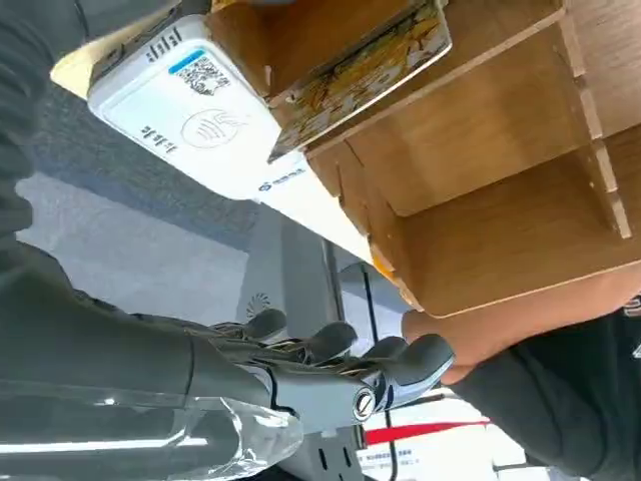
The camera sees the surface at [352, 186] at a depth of 21.7 cm.
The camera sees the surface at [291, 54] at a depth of 16.7 cm.
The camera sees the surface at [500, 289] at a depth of 22.7 cm.
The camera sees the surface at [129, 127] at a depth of 23.4 cm.
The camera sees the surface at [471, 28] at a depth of 15.6 cm.
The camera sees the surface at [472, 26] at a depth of 15.6 cm.
